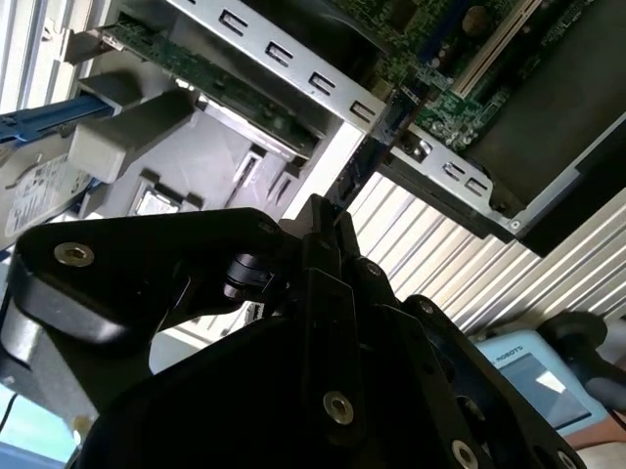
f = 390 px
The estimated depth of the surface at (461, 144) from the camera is 0.338 m.
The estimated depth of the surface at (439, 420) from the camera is 0.067 m.
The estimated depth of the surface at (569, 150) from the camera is 0.234 m.
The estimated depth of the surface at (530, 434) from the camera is 0.081 m.
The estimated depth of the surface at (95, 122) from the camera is 0.222 m.
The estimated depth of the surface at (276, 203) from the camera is 0.375 m.
